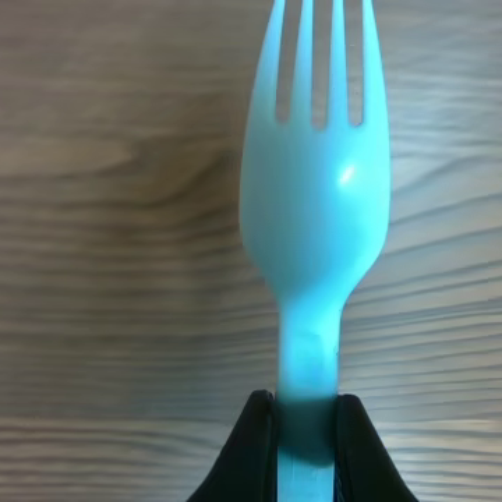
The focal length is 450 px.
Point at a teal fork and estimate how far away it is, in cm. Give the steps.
Position in the image: (314, 215)
Edge pixels: (247, 251), (379, 251)
Apparent span = 379 - 247 = 132 px
Actual span ≈ 2.7 cm
Depth = focal length · actual span / apparent span = 450 · 2.7 / 132 = 9.2 cm
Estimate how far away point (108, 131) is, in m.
0.179
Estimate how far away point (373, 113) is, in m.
0.091
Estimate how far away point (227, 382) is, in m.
0.201
